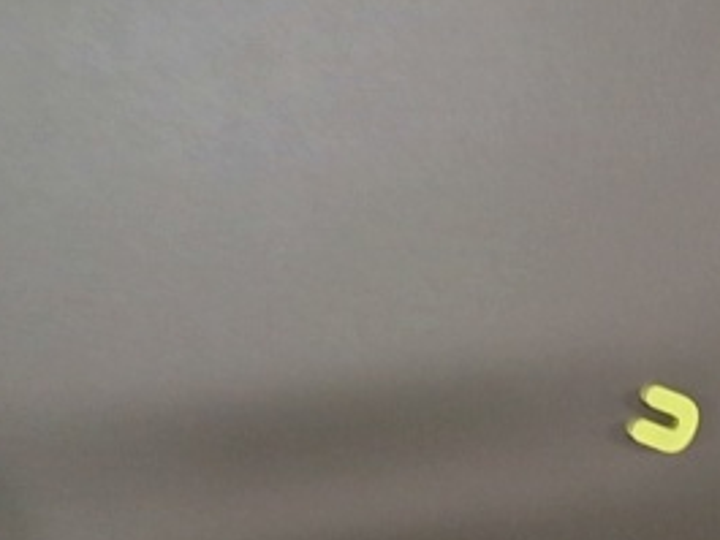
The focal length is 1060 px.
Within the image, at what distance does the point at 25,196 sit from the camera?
0.390 metres

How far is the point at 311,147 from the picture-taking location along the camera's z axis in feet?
1.299

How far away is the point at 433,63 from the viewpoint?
397mm

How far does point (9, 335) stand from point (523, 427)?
196 mm

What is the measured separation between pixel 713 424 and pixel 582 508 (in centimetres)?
6.2

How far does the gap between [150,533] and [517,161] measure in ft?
0.651

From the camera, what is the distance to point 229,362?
0.398m

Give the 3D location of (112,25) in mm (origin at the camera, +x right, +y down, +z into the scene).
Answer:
(-89, -88, 389)

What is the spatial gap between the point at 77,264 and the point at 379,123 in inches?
4.85

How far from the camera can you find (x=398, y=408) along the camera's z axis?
0.403 m

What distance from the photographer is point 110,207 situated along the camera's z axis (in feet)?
1.287

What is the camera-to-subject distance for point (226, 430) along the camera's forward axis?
0.399 metres

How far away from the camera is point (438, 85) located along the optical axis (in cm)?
39.8

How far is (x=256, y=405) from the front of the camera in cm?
40.0

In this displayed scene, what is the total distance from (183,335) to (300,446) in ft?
0.200

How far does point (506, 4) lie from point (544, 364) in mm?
138

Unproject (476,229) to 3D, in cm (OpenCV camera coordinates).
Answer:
(4.5, -1.5, 40.2)

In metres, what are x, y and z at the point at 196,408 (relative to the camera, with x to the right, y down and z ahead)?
(-0.061, 0.052, 0.398)
